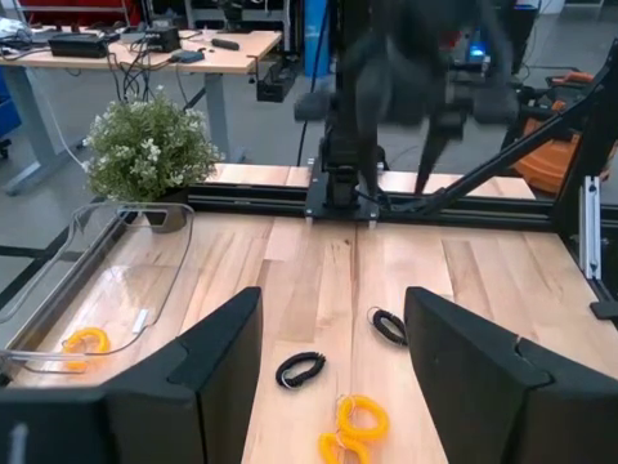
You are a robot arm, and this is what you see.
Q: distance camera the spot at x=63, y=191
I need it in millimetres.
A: 2433
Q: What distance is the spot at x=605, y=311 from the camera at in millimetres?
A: 549
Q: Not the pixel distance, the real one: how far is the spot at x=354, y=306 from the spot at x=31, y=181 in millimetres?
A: 2640
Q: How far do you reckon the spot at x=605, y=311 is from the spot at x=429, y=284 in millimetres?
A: 224
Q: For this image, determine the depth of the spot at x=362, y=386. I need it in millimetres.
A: 467
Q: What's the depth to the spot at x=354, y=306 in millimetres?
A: 566
